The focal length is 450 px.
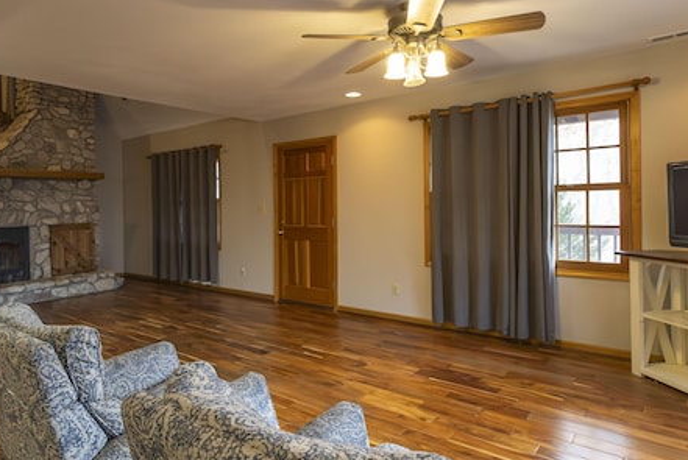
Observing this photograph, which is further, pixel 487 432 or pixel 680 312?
pixel 680 312

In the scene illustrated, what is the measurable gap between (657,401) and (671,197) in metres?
1.36

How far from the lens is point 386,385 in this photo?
126 inches

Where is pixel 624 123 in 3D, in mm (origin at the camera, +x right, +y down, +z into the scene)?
(2173, -839, 3723)

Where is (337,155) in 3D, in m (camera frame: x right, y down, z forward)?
(-0.09, -0.87, 5.19)

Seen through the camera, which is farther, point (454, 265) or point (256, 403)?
point (454, 265)

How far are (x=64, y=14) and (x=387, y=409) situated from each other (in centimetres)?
299

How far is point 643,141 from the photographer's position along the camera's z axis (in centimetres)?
362

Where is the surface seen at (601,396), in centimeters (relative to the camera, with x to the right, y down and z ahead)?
(162, 105, 311)

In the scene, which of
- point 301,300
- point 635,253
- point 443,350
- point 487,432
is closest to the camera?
point 487,432

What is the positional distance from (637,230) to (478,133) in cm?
143

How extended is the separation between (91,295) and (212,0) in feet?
16.8

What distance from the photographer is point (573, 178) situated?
3968 mm

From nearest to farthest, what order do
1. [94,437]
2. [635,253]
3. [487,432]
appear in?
1. [94,437]
2. [487,432]
3. [635,253]

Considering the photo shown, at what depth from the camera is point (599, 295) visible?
3.88 metres

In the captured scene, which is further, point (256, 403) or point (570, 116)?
point (570, 116)

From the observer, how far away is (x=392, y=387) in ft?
10.4

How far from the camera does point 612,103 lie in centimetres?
373

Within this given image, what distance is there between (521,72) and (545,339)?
7.44 ft

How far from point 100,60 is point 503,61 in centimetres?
311

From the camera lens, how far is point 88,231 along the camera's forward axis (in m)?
6.70

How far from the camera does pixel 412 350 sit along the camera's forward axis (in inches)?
156

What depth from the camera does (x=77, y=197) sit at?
6557 millimetres
